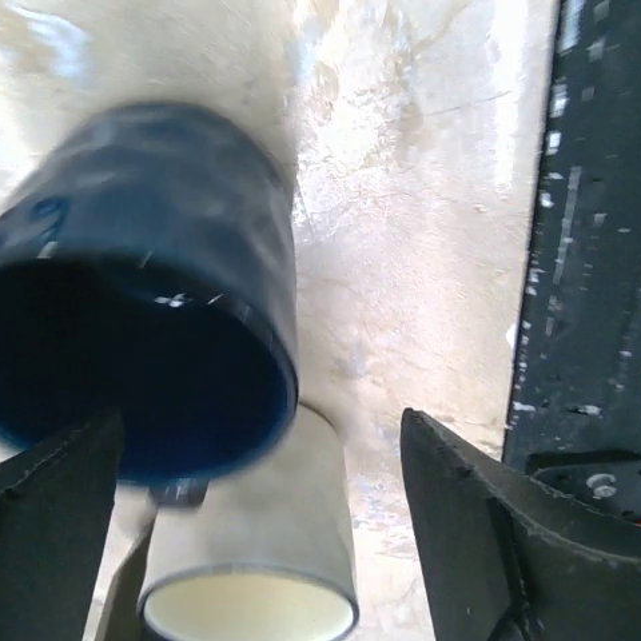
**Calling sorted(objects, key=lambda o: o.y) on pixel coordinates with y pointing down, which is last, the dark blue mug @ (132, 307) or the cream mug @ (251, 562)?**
the cream mug

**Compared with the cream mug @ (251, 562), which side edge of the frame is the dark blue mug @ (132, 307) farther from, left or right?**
right

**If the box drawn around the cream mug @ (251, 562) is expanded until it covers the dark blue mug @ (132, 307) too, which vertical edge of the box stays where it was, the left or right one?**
right

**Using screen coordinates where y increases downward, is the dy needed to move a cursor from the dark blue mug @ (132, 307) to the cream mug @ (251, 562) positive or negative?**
positive

